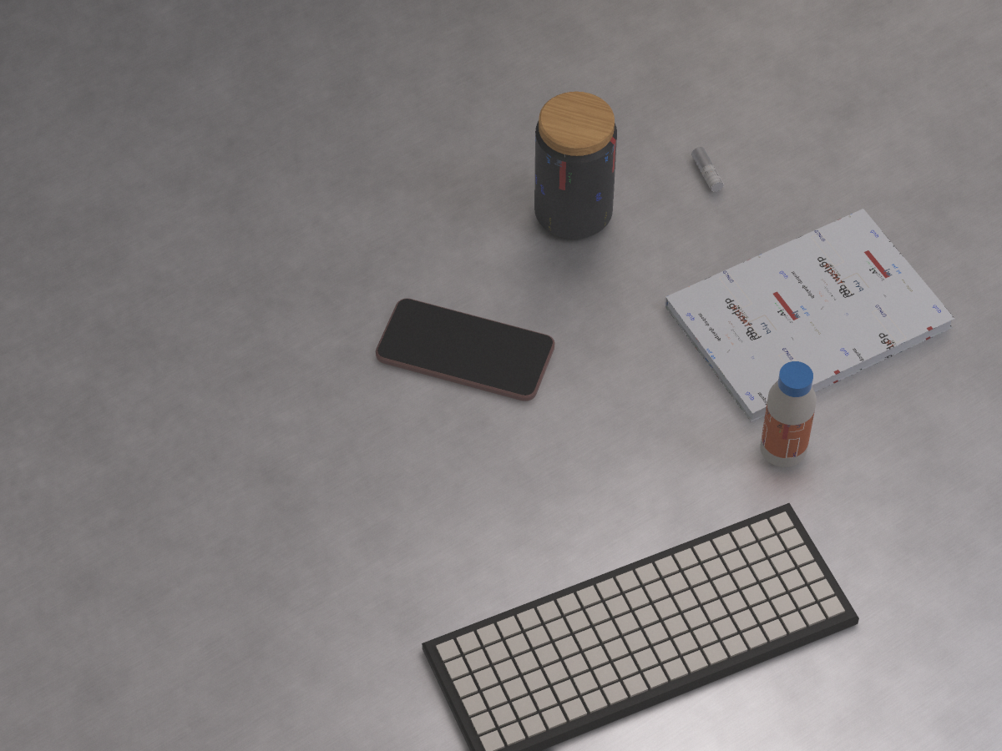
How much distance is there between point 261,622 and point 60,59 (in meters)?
0.721

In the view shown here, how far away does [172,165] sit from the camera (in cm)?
229.0

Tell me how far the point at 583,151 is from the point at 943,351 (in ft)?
1.288

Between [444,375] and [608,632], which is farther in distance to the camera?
[444,375]

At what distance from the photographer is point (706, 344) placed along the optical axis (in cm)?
213.8

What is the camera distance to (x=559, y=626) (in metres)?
1.960

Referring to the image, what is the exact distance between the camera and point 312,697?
1940 millimetres

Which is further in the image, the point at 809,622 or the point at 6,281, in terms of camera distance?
the point at 6,281

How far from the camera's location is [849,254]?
7.217 ft

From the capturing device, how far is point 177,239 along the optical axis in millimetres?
2234

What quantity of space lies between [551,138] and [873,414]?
39.6cm

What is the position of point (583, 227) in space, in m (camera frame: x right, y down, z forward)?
(0.080, -0.145, 2.212)

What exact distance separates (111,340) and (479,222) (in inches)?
14.95

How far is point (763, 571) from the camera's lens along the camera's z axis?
1991 mm

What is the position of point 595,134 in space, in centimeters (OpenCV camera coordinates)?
(8.9, -22.6, 212.7)

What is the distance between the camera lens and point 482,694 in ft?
6.316

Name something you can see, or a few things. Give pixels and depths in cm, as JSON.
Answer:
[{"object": "jar", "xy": [574, 165], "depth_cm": 213.6}, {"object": "keyboard", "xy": [639, 635], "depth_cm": 195.4}]

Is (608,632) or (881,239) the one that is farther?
(881,239)
